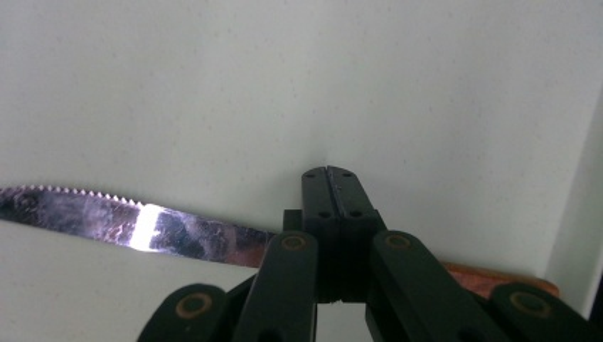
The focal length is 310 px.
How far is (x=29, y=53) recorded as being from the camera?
0.116m

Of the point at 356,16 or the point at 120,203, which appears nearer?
the point at 120,203

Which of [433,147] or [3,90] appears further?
[433,147]

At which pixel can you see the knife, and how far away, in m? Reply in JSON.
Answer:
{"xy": [142, 227], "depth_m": 0.108}

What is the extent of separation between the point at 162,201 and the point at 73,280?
0.042 metres

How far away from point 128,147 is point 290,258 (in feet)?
0.305

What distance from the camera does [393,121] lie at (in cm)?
13.5

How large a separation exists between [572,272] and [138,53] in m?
0.220

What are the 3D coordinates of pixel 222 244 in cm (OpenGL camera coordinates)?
(-2.9, -2.7, -11.4)

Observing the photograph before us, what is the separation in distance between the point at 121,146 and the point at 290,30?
0.083 metres

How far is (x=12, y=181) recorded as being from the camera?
99 mm

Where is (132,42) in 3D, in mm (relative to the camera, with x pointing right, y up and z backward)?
(-66, 50, -119)

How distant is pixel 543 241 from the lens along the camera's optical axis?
0.150 meters

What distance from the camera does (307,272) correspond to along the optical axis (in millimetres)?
62

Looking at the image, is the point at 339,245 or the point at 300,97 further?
the point at 300,97

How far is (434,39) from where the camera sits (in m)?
0.132

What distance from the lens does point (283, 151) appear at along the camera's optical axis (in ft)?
0.409

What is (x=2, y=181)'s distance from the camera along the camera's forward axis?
99 millimetres
